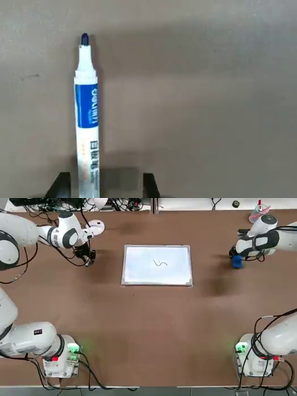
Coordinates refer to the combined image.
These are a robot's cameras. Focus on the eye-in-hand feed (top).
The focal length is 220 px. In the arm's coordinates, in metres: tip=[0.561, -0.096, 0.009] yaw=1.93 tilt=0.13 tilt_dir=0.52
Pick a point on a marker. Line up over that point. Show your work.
Marker: pixel (87, 136)
Where the gripper would land: (107, 175)
Gap right in the picture ≈ -0.012 m
Gap up in the picture ≈ 0.037 m
Picture right, in the arm's axes = (cos(yaw), sin(yaw)) = (cos(1.93), sin(1.93)) = (-0.352, 0.936)
Picture up, in the arm's axes = (-sin(yaw), cos(yaw)) = (-0.936, -0.352)
Move = gap right × picture right + gap up × picture up = -0.012 × (-0.352, 0.936) + 0.037 × (-0.936, -0.352) = (-0.030, -0.024) m
Goal = tip + move = (0.561, -0.096) + (-0.030, -0.024) = (0.531, -0.120) m
Distance to move = √((-0.030)² + (-0.024)²) = 0.038 m
Lined up before moving (within 0.02 m)? 0.038 ≥ 0.02, so no
